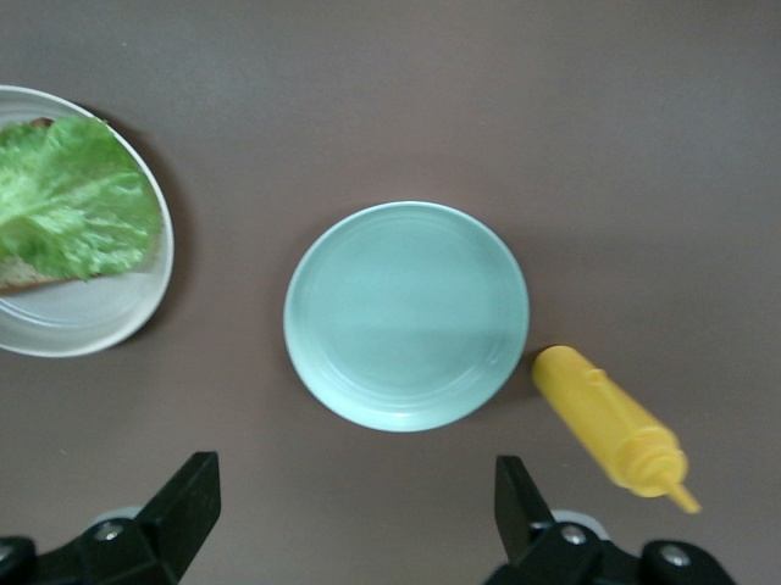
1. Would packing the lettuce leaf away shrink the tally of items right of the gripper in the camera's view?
No.
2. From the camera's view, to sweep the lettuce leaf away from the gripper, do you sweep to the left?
Yes.
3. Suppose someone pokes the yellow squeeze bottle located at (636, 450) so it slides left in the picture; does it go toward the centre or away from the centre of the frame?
Toward the centre.
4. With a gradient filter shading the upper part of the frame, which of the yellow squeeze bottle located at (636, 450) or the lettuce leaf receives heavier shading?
The lettuce leaf.
